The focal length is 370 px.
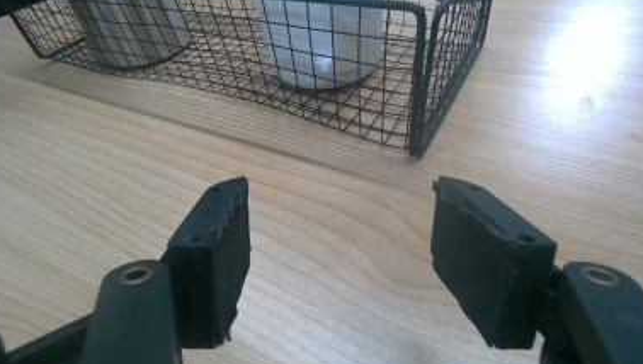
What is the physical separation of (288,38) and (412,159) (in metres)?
0.105

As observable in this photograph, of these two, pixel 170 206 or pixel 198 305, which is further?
pixel 170 206

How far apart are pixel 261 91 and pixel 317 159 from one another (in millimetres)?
90

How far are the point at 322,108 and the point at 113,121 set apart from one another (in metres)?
0.150

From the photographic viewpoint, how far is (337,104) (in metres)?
0.242

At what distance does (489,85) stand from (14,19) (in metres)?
0.399

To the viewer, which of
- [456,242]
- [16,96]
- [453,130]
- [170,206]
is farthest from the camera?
[16,96]

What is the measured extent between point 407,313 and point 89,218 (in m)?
0.166

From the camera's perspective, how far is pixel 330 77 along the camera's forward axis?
240 mm

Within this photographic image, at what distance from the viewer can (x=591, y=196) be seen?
16.9 centimetres

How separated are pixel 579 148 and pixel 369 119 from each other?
11.0 centimetres

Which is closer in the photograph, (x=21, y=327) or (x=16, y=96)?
(x=21, y=327)

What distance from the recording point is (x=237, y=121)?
24.2cm

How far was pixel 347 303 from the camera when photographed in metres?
0.144

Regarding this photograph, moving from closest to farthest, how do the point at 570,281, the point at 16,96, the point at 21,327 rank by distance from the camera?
the point at 570,281 < the point at 21,327 < the point at 16,96

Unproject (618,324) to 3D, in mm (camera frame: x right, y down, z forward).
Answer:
(43, 21, 54)

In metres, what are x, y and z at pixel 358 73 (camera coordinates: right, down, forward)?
(0.024, -0.071, 0.244)

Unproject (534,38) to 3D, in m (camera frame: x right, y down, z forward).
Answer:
(0.160, -0.108, 0.280)

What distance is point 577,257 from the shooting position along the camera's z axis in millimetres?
148

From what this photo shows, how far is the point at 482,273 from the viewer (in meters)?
0.079

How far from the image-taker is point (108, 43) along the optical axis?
299 mm

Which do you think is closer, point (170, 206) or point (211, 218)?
point (211, 218)

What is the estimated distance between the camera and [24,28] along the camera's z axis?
32.8cm
